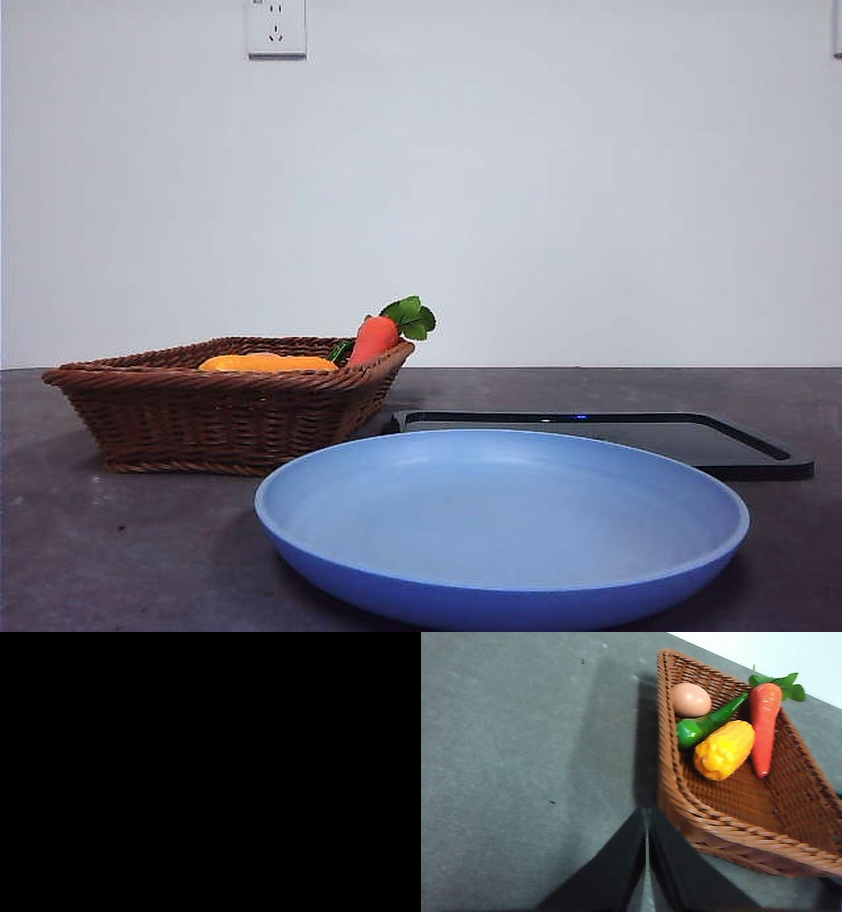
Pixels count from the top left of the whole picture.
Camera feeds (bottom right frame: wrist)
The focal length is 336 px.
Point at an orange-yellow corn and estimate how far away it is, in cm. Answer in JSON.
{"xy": [725, 749], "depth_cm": 32.8}
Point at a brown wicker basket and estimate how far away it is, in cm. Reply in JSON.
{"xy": [738, 801], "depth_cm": 35.4}
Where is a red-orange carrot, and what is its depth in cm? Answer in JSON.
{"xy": [765, 725], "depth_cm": 43.1}
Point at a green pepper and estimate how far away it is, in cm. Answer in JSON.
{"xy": [704, 724], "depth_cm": 38.6}
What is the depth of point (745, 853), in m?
0.278
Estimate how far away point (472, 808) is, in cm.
23.2
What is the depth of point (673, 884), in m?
0.074
